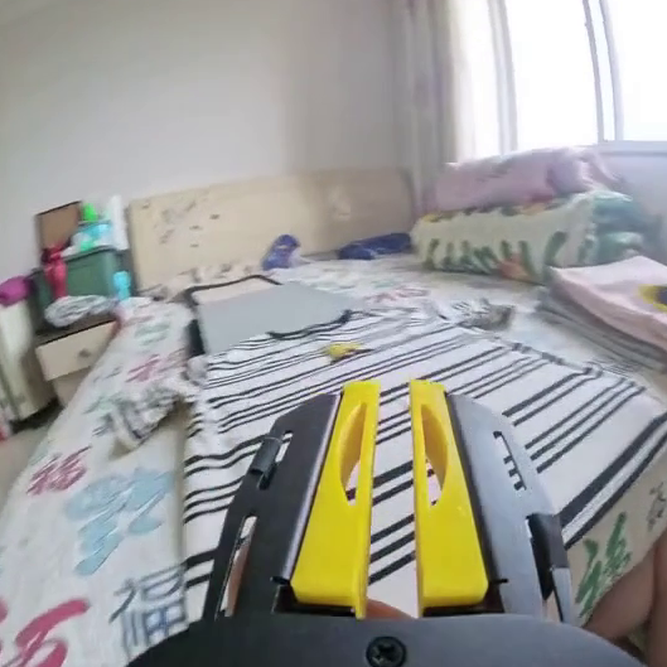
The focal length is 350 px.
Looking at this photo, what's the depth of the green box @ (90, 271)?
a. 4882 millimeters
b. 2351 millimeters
b
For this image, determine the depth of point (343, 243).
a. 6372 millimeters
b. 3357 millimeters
b
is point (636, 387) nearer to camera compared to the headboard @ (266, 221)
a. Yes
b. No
a
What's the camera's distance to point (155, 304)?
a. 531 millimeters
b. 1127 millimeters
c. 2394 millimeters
c
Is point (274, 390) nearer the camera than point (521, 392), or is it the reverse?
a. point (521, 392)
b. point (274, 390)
a
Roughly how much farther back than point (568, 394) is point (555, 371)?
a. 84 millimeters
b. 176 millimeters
a
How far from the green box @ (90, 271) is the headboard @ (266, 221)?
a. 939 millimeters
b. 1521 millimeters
b
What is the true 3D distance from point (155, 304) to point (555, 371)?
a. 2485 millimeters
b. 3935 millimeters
a
